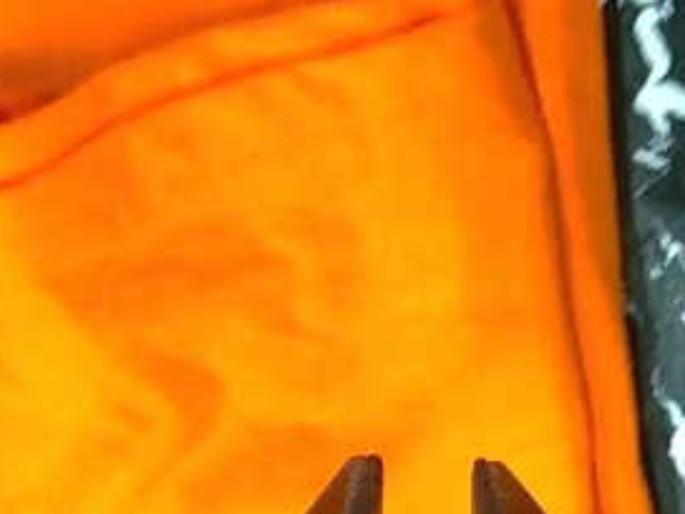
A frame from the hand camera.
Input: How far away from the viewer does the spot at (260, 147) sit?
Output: 0.198 m from the camera.
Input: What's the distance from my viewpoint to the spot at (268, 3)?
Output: That's 0.196 m.
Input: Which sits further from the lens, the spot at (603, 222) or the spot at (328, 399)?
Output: Looks like the spot at (328, 399).
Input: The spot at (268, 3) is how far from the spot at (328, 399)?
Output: Straight line: 0.084 m.
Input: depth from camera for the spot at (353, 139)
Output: Somewhere near 0.189 m.
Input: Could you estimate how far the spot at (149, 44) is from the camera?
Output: I'd say 0.212 m.
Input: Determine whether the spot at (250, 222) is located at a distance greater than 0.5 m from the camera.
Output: No
